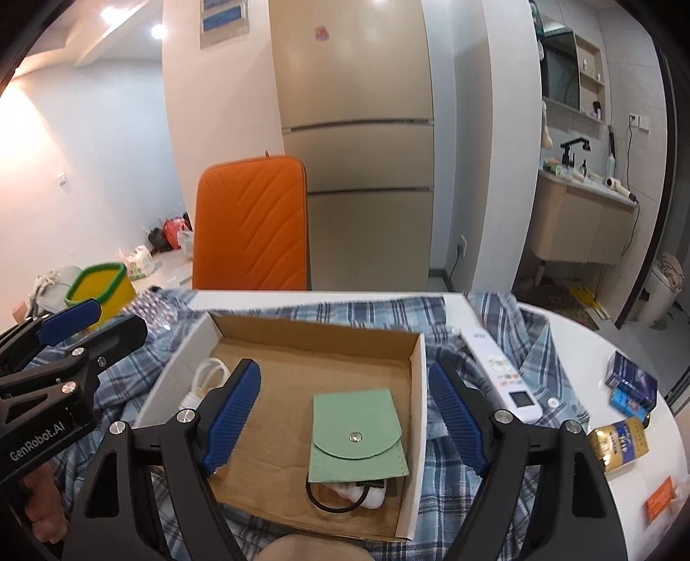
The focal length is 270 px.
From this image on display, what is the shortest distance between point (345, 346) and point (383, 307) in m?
0.096

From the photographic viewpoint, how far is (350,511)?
14.6 centimetres

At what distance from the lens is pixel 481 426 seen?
0.221 feet

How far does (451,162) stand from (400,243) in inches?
26.81

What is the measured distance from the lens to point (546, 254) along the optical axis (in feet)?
3.290

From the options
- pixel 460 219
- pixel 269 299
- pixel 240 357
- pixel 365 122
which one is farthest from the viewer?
pixel 460 219

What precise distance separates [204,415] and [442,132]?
58.99 inches

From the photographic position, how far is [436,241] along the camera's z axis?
1.528m

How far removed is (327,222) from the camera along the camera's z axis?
3.163 feet

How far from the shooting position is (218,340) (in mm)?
294

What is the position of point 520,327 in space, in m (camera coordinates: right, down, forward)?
(0.209, 0.043, 0.264)

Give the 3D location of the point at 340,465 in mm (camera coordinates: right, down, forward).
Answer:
(-3, 124, 159)

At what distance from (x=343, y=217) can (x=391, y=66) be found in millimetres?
581

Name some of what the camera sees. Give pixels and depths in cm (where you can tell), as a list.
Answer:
- green snap pouch [358,432]: 18.4 cm
- white remote [505,376]: 20.5 cm
- box [319,341]: 27.0 cm
- black band [358,494]
- gold packet [621,445]

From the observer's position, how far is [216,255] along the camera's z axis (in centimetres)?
60.7

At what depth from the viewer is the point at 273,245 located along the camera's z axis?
0.516 meters

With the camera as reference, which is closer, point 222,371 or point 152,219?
point 222,371

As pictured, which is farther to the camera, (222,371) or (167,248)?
(167,248)
